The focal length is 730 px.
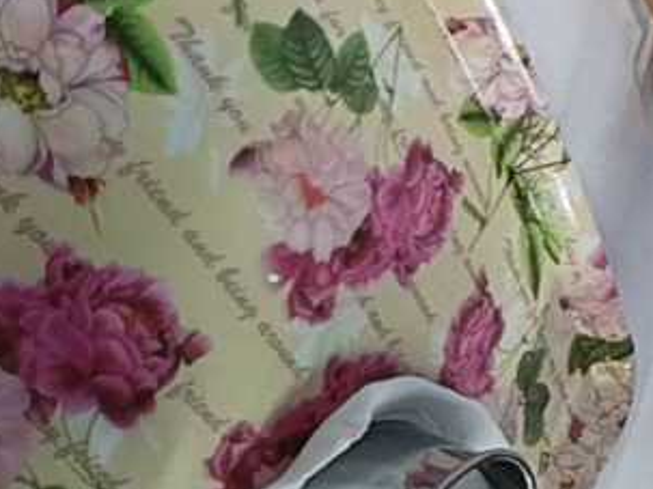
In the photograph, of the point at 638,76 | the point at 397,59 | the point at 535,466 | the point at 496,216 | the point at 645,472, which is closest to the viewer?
the point at 397,59

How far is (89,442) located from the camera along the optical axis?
0.12m

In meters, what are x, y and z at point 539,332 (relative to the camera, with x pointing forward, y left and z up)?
(0.227, -0.068, -0.027)

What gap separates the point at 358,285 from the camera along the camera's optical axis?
167mm

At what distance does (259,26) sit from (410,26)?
1.85 inches

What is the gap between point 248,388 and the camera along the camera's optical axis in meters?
0.15

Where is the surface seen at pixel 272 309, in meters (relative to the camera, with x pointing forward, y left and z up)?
(0.150, 0.011, -0.013)

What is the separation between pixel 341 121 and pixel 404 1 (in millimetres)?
38

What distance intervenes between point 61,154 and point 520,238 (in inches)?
5.54

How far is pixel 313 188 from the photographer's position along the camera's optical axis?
0.15m

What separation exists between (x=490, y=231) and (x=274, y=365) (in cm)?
8.1

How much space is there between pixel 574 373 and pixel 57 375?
0.18m

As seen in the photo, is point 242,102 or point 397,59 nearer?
point 242,102

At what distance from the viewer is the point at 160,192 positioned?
0.13 m

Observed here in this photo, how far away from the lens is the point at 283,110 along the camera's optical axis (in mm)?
148

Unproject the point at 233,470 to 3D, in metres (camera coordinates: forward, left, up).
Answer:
(0.147, 0.019, -0.047)

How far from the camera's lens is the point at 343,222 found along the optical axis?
16.2 centimetres

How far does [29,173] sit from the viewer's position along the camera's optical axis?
113mm

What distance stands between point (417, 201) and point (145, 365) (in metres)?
0.08

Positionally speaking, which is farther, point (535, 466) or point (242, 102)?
point (535, 466)

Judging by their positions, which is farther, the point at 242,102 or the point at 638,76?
the point at 638,76

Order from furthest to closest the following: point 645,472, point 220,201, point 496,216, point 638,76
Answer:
1. point 645,472
2. point 638,76
3. point 496,216
4. point 220,201

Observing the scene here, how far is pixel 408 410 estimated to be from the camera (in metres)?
0.17
